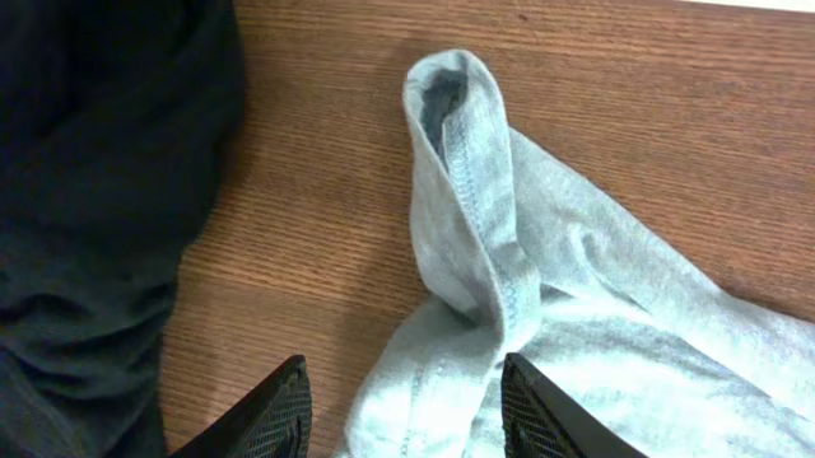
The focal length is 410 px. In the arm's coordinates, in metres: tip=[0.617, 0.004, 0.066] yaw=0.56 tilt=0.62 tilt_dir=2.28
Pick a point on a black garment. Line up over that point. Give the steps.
Black garment: at (122, 68)
Going straight down, the gripper lands at: (418, 350)
Gap right in the picture: about -0.107 m
Gap up in the picture: about 0.099 m
Picture right, in the arm's axes = (cos(yaw), sin(yaw)) = (cos(0.56), sin(0.56)) = (0.847, 0.531)
Picture up, in the arm's axes = (-sin(yaw), cos(yaw)) = (-0.531, 0.847)
Move = gap right * picture right + gap up * picture up = -0.107 * (0.847, 0.531) + 0.099 * (-0.531, 0.847) = (-0.143, 0.027) m
Target = tip + move = (0.617, 0.004) + (-0.143, 0.027) = (0.474, 0.031) m
Length of the move = sqrt((-0.143)^2 + 0.027^2) = 0.146 m
Lined up to begin with (within 0.02 m)? 0.146 >= 0.02, so no
